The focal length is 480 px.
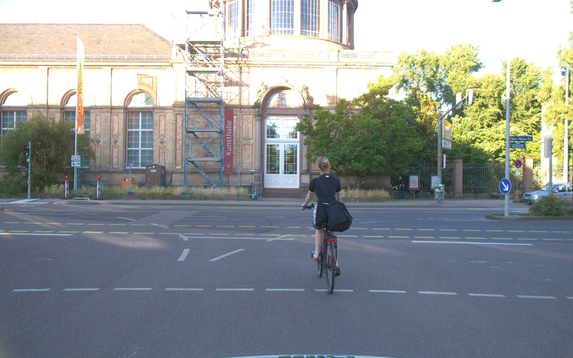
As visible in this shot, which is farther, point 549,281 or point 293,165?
point 293,165

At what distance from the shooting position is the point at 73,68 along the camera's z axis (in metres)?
37.0

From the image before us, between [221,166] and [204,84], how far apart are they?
21.1 ft

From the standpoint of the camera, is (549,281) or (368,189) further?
(368,189)

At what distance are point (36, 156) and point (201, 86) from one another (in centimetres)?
1248

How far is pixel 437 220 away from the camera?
59.3 ft

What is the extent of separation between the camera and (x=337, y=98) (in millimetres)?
36247

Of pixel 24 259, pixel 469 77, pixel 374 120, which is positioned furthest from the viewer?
pixel 469 77

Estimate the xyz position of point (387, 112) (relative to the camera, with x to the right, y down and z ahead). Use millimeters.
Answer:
(7213, -4541, 36162)

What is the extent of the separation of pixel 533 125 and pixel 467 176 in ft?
112

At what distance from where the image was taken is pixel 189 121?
1405 inches

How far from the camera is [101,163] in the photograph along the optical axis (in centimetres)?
3703

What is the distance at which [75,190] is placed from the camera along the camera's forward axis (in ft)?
104

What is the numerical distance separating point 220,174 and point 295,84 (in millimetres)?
8510

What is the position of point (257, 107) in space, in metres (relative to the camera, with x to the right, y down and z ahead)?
(-2.50, -4.83, 35.54)

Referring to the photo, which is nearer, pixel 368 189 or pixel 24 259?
pixel 24 259

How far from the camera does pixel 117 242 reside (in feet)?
37.5

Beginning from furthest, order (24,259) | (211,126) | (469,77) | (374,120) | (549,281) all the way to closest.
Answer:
(469,77) > (211,126) > (374,120) > (24,259) > (549,281)

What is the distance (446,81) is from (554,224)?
51196 mm

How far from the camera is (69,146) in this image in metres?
32.8

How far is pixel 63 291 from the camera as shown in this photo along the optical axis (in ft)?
21.5

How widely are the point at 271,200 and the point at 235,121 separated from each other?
754 centimetres

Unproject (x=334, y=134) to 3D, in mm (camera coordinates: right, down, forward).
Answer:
(3273, -3010, 36101)
